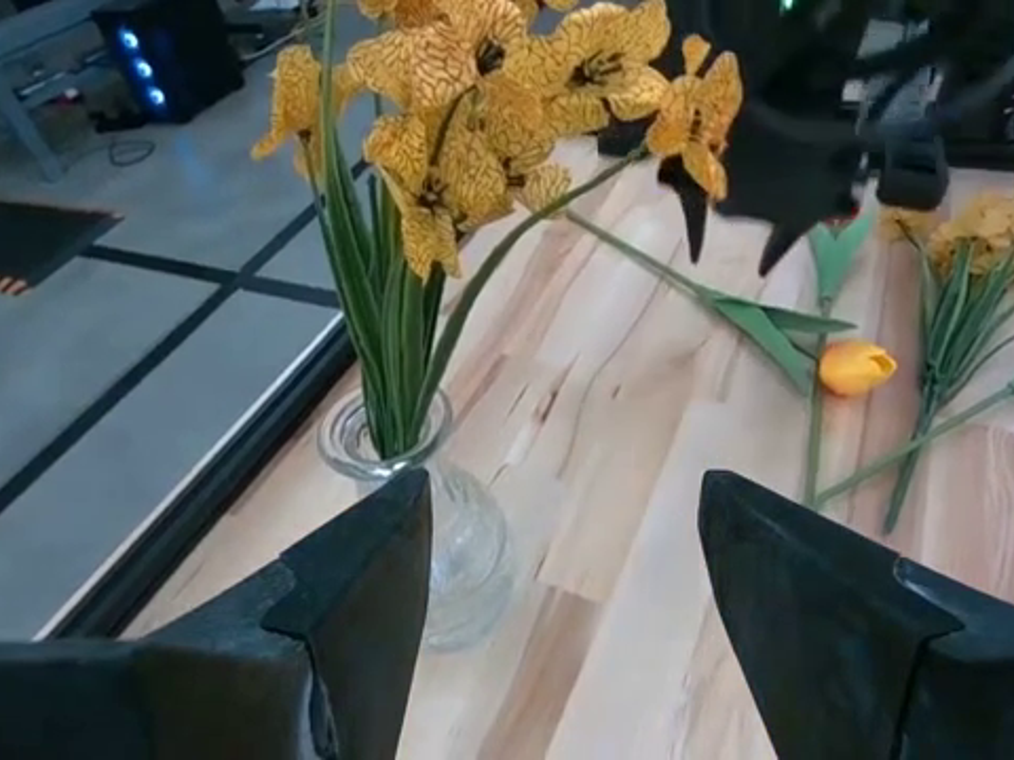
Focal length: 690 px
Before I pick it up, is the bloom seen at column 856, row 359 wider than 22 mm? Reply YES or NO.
YES
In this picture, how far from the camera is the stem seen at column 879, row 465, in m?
Looks like 0.368 m.
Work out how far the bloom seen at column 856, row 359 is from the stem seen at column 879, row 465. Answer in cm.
Straight line: 6.2 cm.
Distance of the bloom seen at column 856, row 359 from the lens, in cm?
39.1 cm.
